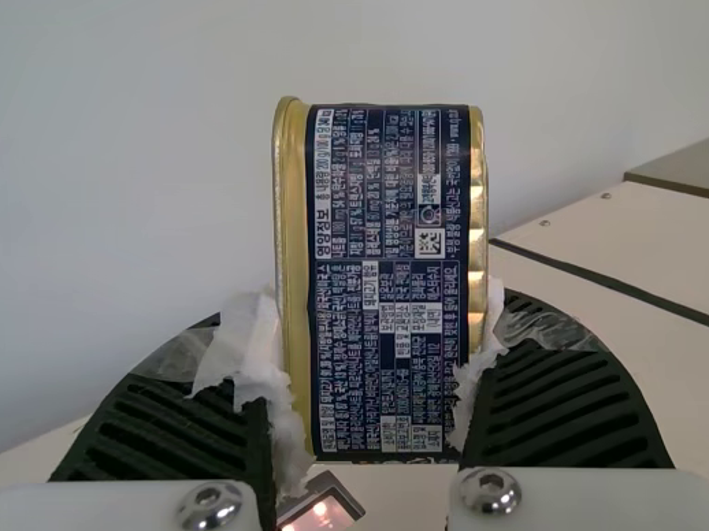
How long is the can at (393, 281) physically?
~0.077 metres
